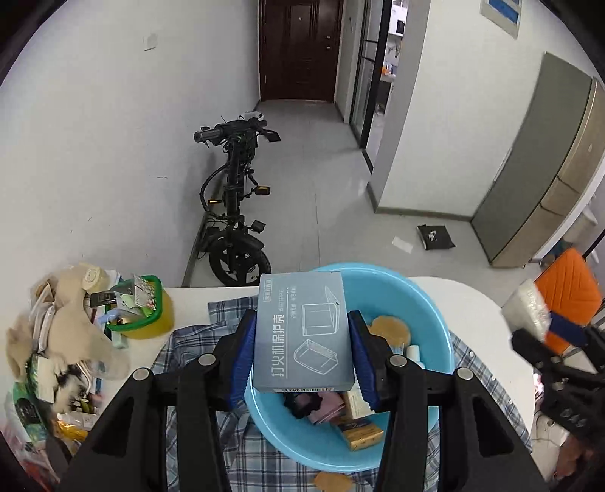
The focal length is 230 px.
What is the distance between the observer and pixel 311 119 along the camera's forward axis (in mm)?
2759

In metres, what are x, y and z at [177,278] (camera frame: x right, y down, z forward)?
(-0.689, 0.126, 1.145)

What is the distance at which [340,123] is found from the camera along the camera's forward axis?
2.698 metres

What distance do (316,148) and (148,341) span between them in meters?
2.319

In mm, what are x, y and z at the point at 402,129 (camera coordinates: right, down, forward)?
(591, -742, 1127)

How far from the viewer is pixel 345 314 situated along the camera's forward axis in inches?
4.39

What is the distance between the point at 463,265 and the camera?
142.6cm

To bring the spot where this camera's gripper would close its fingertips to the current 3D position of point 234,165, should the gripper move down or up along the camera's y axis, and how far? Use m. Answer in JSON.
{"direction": "up", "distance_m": 0.397}

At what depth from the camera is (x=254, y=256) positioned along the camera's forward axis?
1074 mm

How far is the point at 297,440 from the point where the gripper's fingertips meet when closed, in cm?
23.4

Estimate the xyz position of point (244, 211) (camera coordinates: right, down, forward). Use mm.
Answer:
(-424, -320, 1637)

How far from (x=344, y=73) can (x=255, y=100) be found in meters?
1.373

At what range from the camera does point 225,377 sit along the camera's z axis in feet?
0.228

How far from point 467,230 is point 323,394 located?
1.972m

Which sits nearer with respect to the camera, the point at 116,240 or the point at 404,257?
the point at 116,240

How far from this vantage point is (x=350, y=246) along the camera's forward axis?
1.489m

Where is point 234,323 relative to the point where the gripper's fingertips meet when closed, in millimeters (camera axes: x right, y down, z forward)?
(-125, 91, 275)

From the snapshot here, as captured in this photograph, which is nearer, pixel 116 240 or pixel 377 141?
pixel 116 240

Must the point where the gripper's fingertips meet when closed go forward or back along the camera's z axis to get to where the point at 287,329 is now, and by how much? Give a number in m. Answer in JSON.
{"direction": "back", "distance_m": 0.023}

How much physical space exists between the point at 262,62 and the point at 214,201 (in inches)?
113.90

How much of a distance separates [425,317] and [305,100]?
3.986 m

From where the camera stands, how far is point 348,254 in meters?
1.452

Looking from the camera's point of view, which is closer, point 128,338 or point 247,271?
point 128,338

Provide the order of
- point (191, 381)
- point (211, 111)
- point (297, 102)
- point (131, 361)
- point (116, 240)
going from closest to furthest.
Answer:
point (191, 381)
point (131, 361)
point (116, 240)
point (211, 111)
point (297, 102)

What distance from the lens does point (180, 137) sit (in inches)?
40.67

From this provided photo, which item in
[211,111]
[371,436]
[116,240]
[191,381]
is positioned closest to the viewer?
[191,381]

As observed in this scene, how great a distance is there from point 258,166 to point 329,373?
2.128 metres
